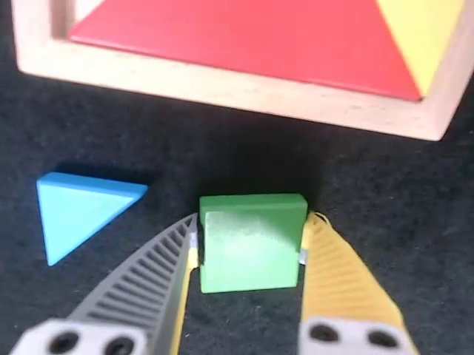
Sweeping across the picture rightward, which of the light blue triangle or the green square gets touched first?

the light blue triangle

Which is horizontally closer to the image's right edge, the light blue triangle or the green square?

the green square

